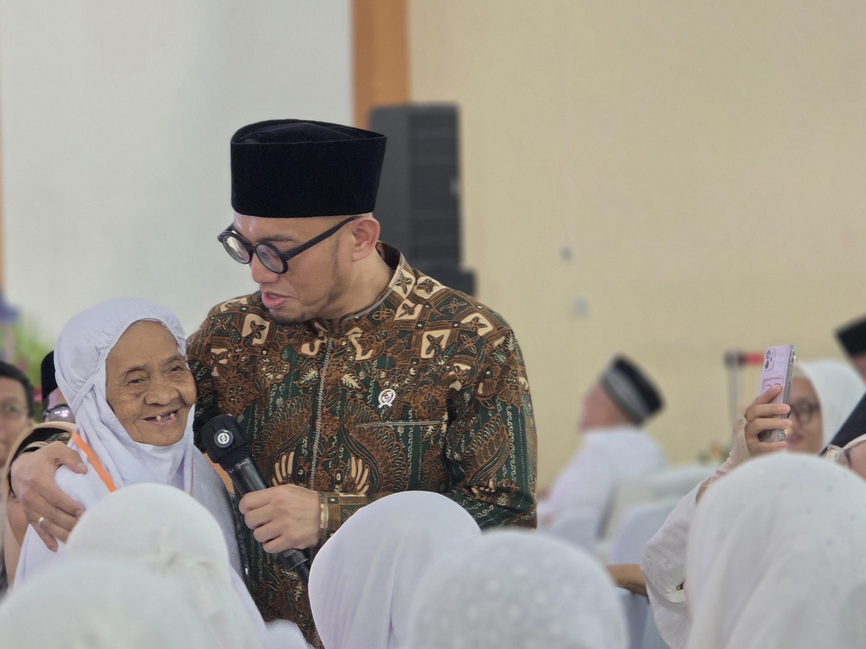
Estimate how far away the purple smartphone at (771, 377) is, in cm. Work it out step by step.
Edges: (780, 345), (769, 443)
True size across the line of sight: about 15.0 cm
Size in the image = sqrt((780 - 769)^2 + (443 - 345)^2) = 99 px
Focal length: about 3580 px
Depth = focal length * true size / size in the image = 3580 * 15.0 / 99 = 542.4 cm
